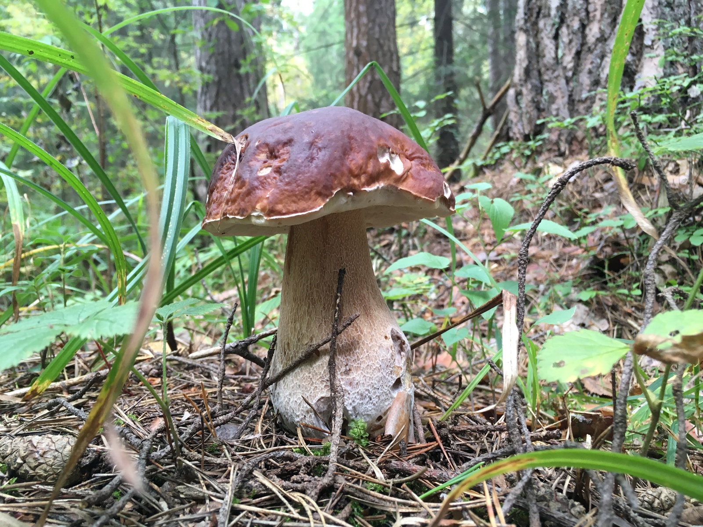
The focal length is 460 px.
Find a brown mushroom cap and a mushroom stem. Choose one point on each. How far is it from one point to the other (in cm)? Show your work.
Brown mushroom cap: pixel (323, 175), depth: about 19.9 cm
Mushroom stem: pixel (356, 346), depth: about 24.0 cm
Difference across the image: about 8.2 cm
Depth difference = 24.0 - 19.9 = 4.1 cm
Distance = sqrt(difference across the image^2 + depth difference^2) = sqrt(8.2^2 + 4.1^2) = 9.2 cm
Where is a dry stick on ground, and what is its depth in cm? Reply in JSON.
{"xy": [334, 394], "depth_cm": 22.9}
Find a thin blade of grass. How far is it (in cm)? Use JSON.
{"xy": [174, 188], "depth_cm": 21.9}
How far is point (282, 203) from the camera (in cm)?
19.8
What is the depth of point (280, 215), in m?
0.198
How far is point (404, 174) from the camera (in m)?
0.215
